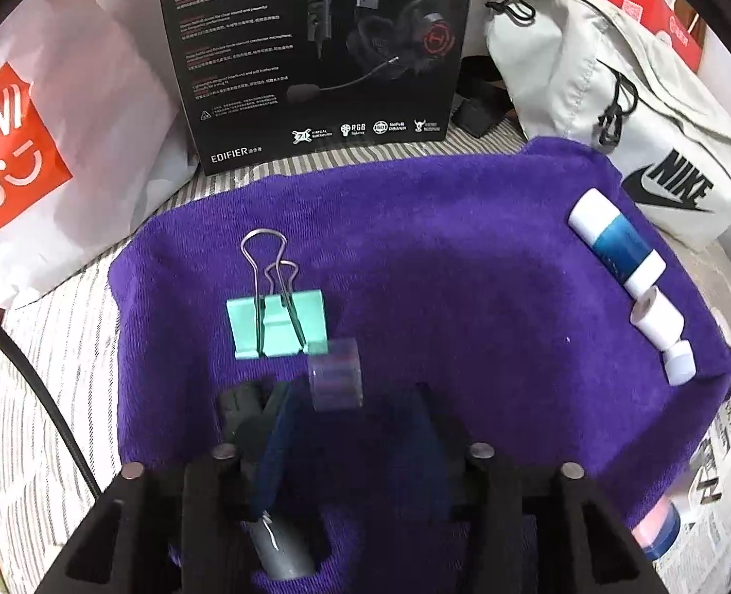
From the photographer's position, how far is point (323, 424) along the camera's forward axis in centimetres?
11.9

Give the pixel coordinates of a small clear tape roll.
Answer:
(335,376)

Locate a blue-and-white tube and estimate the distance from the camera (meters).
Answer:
(615, 244), 0.157 meters

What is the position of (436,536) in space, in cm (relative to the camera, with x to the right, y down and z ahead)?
(2.9, 9.2, 9.4)

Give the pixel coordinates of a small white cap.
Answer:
[679, 360]

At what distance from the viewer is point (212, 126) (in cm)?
18.4

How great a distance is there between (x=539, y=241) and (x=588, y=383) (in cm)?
9.6

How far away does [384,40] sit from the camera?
167 millimetres

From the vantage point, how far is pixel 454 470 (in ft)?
0.227

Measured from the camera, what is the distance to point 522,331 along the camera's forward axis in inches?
5.74

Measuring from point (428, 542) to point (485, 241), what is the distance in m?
0.160

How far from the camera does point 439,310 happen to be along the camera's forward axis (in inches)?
5.94

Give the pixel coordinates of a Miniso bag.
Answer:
(23, 159)

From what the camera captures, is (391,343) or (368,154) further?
(368,154)

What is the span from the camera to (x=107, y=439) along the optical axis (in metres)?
0.108

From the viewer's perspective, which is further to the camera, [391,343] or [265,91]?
[265,91]

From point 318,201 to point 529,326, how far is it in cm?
12.8

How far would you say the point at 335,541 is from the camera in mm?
92

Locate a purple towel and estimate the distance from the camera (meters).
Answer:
(460, 272), 0.164 meters

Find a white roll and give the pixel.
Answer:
(657,318)

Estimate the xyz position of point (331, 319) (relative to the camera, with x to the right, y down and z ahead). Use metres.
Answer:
(-0.016, 0.010, 0.146)

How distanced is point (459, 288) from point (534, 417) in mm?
75

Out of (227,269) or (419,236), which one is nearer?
(227,269)
